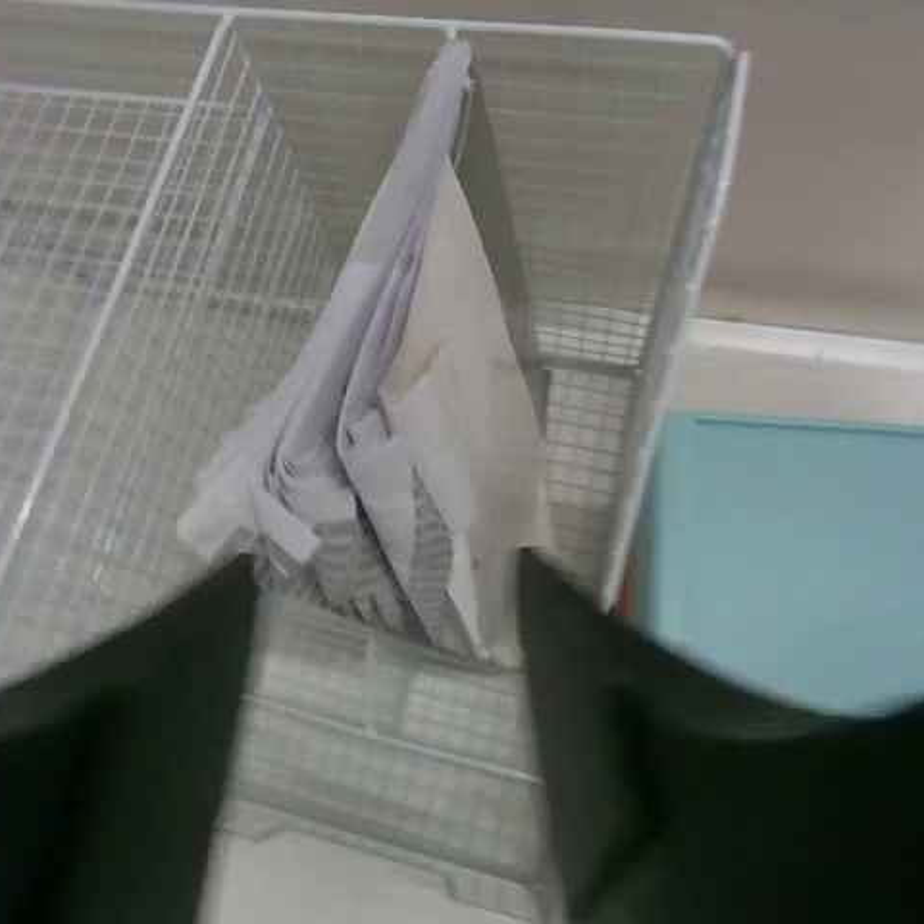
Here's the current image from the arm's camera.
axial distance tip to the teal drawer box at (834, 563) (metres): 0.074
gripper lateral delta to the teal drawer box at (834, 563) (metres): right by 0.166
